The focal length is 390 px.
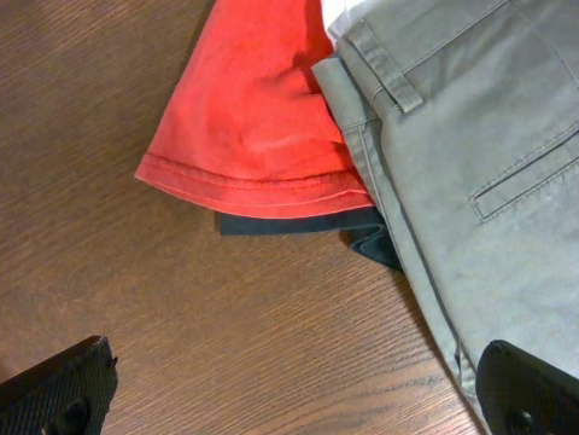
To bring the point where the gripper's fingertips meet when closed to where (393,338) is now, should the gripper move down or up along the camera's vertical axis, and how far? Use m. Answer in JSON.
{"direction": "down", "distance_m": 0.035}

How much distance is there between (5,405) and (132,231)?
0.577 feet

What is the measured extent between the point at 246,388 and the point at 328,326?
5.9 cm

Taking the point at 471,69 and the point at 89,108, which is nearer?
the point at 471,69

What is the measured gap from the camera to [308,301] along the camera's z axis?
225mm

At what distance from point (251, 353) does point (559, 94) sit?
20.7 centimetres

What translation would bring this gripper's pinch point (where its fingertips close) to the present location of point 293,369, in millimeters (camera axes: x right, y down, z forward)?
(1, 52, 130)

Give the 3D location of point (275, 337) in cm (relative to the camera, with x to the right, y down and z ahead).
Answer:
(-0.8, 6.9, 22.5)

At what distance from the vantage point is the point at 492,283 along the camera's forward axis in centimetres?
19.5

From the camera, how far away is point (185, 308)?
228mm

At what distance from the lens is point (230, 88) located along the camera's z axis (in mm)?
217

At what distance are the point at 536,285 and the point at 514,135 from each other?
0.249 ft

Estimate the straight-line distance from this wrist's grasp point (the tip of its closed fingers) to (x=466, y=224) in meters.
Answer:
0.13

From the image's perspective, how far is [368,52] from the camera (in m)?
0.19

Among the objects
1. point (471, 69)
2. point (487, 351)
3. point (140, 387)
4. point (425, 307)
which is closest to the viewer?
point (487, 351)

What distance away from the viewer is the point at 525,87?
18.2 centimetres

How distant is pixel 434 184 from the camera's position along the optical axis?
0.19m

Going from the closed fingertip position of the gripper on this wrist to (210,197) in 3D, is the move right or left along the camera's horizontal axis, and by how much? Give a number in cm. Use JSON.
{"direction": "left", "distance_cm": 4.6}

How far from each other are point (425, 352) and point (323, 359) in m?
0.06

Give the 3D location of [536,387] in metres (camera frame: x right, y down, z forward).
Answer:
(0.047, 0.032, 0.073)

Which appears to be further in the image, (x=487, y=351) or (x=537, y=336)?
(x=537, y=336)

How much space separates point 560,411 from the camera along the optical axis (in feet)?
0.22

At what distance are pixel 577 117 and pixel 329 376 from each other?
0.601 ft

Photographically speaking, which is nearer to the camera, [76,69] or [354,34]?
[354,34]

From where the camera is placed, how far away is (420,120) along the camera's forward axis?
0.19 metres

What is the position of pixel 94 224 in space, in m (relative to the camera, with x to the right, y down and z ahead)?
(-0.114, 0.004, 0.231)

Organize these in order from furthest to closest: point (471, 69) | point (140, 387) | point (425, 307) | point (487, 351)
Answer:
point (140, 387)
point (425, 307)
point (471, 69)
point (487, 351)
